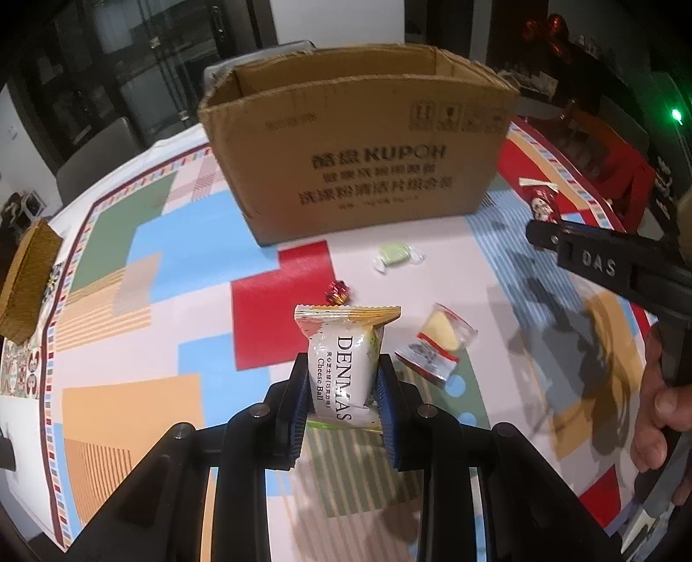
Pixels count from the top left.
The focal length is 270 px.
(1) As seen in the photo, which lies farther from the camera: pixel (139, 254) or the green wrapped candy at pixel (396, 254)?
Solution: pixel (139, 254)
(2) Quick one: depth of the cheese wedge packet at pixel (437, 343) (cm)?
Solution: 18.9 cm
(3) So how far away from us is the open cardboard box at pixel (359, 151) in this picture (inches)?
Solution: 6.8 in
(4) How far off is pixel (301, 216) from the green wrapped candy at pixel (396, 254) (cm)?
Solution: 9.0 cm
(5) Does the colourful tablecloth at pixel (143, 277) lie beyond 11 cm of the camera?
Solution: yes
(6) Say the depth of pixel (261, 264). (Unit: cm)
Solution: 24.4 cm
